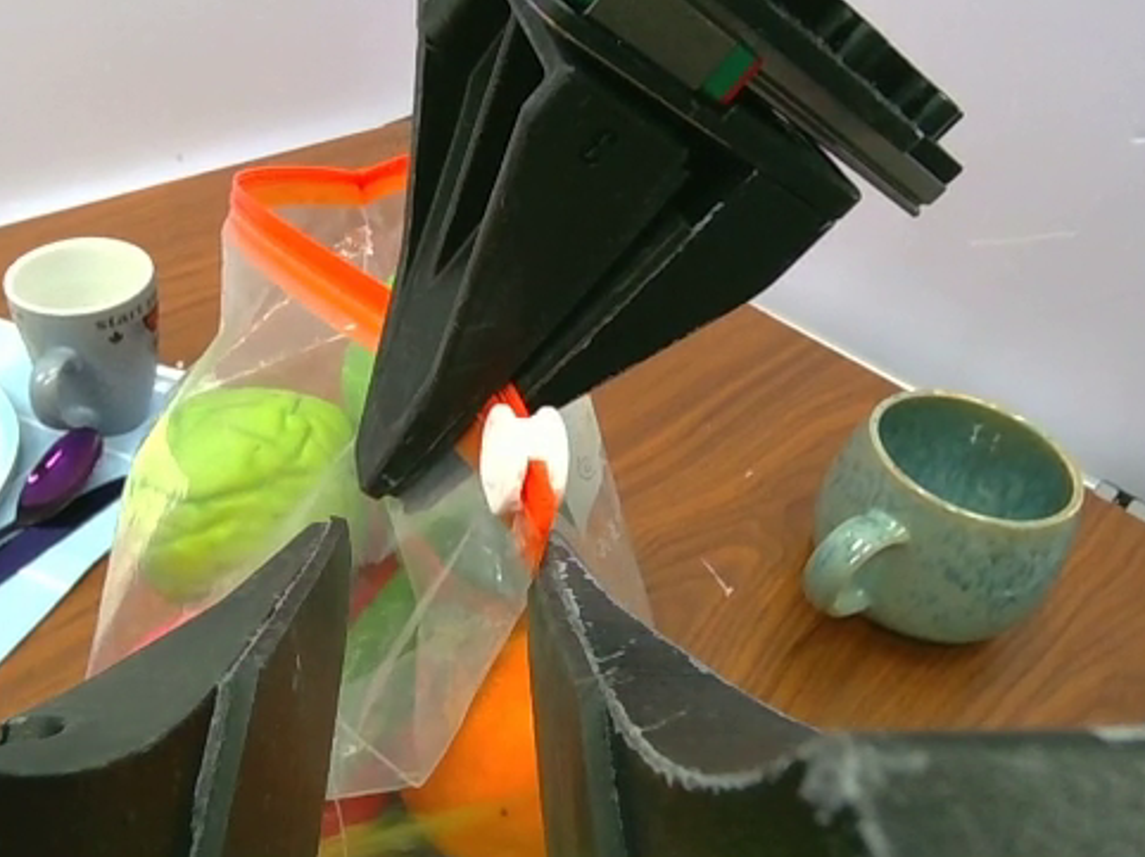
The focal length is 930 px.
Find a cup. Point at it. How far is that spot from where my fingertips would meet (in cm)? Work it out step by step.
Where the fingertips would meet: at (436, 559), depth ≈ 14.8 cm
Cup: at (977, 542), depth ≈ 37.7 cm
Forward = object depth - fingertip depth = 37.7 - 14.8 = 22.9 cm
Right of the fingertips ≈ 20.9 cm
Down from the fingertips ≈ 3.1 cm
Straight-line distance = √(forward² + right² + down²) = √(22.9² + 20.9² + 3.1²) = 31.2 cm
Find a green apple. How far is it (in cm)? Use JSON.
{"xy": [238, 468], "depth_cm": 18.1}
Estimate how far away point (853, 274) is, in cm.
65.5
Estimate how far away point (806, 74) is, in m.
0.12
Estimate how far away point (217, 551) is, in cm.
18.1
